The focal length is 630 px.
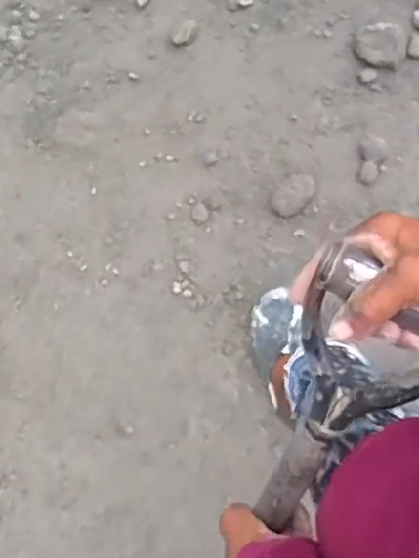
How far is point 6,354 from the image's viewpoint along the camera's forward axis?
4.804ft

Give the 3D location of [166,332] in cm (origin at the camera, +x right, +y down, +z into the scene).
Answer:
(-8.8, 10.9, 142.9)

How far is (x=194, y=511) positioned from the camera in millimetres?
1386

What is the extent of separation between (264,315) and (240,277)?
13.9 centimetres

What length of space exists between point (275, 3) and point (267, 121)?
1.102ft

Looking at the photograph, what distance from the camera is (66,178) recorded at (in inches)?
59.47

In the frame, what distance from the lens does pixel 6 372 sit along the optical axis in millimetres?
1455

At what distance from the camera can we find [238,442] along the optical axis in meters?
1.391

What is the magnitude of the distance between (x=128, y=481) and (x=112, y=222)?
54.6 centimetres

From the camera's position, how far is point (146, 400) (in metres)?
1.408

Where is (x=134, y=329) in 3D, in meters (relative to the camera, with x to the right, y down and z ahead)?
(-0.157, 0.102, 1.438)

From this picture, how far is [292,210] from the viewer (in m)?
1.398

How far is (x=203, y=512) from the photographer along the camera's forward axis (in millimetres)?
1386

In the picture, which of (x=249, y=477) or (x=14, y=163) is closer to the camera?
(x=249, y=477)

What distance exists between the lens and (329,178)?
1.444 metres

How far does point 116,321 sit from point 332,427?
0.982m

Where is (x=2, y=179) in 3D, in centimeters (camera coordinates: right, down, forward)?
(-47.5, -23.9, 153.2)

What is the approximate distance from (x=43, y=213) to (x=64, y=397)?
412 millimetres

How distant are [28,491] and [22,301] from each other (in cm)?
38.6
